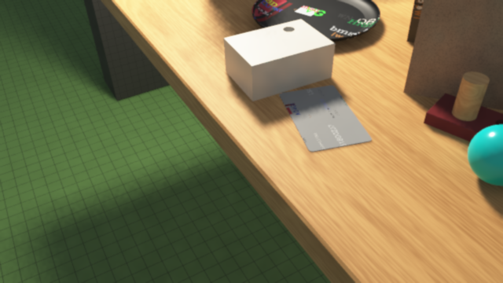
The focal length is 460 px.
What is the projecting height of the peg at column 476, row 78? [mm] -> 34 mm
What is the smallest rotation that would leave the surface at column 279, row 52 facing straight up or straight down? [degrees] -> 0°
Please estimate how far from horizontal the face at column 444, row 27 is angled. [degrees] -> 90°
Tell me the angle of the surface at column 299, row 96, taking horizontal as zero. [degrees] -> 0°
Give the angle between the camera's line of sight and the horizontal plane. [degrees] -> 39°
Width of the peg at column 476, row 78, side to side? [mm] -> 19 mm
